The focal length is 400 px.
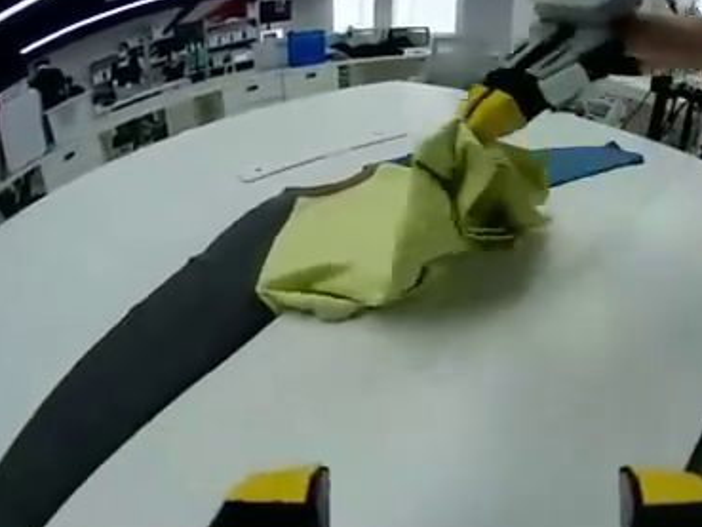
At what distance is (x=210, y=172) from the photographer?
0.623 metres

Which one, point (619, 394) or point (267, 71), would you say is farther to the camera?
point (267, 71)

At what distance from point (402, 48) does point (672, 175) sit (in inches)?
112.28

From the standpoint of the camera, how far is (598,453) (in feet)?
0.520

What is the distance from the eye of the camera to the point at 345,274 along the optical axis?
0.961ft

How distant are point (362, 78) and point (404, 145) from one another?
7.882 ft

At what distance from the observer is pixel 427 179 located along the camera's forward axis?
244mm

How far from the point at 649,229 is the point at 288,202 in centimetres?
38.7

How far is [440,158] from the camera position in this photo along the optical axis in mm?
240

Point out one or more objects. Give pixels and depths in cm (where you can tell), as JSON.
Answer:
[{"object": "yellow garment", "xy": [396, 227]}, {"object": "long dark template", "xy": [130, 379], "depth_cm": 25.5}, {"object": "white oval table", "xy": [472, 370], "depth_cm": 22.4}]

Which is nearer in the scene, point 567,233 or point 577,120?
point 567,233

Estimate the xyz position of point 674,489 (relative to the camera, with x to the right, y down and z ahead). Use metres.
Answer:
(0.079, 0.059, 0.065)

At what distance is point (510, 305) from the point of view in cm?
26.7

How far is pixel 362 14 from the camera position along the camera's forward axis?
613.8 centimetres

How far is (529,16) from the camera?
3.498 m

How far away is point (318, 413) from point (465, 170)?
0.557 ft

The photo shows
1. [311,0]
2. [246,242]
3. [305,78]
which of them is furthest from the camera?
[311,0]

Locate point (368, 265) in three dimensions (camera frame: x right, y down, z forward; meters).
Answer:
(0.012, 0.001, 0.288)
